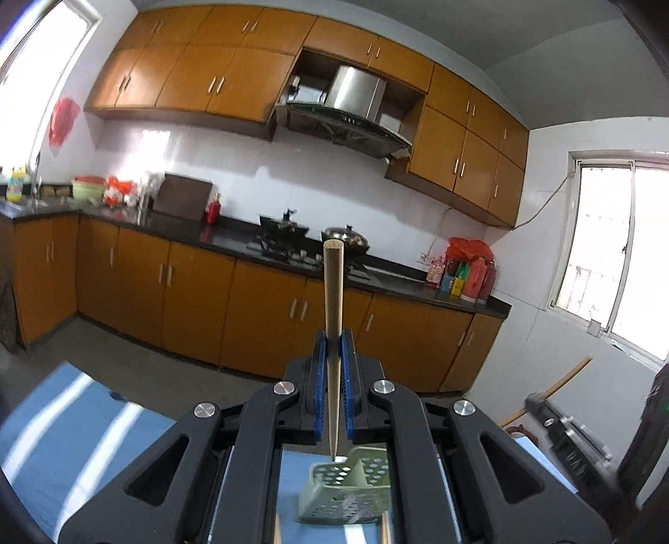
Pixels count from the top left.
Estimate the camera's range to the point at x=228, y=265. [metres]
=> I'd estimate 1.254 metres.
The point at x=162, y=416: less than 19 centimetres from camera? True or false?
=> false
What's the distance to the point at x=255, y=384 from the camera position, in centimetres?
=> It's 142.0 centimetres away.
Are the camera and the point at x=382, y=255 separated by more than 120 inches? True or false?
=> false
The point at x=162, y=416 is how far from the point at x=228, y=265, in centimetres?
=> Just about 99.3 centimetres.
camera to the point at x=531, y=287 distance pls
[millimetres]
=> That's 1535 millimetres.
